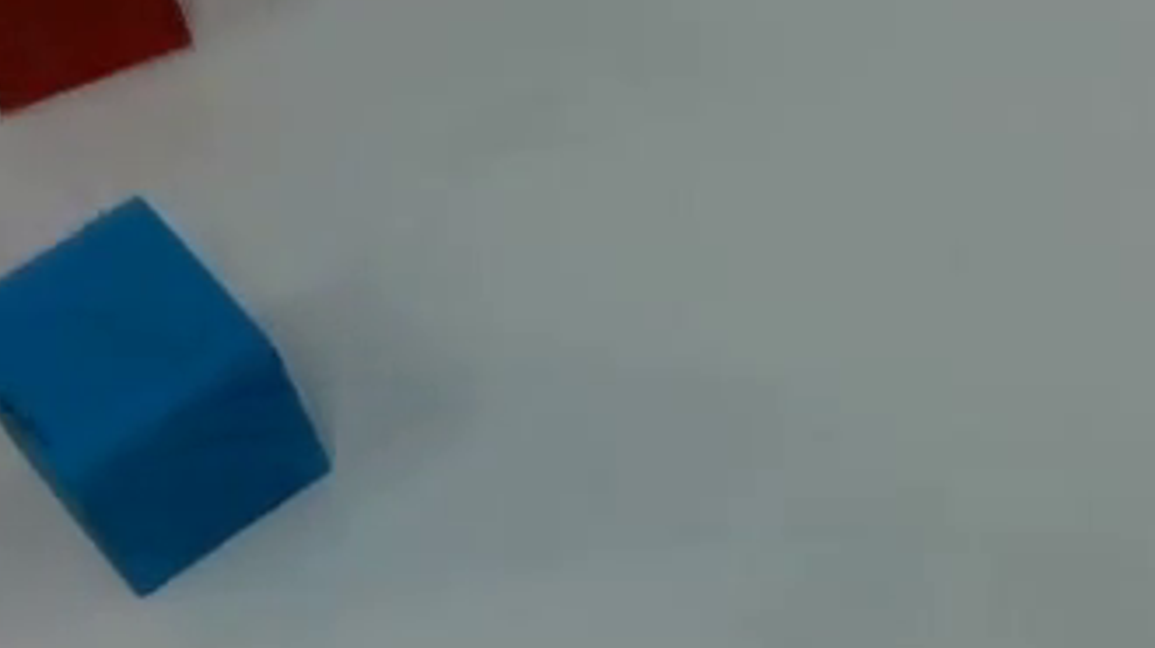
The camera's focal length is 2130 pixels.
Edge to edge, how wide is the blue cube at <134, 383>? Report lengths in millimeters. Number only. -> 48
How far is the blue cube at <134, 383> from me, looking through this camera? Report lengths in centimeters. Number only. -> 41.2
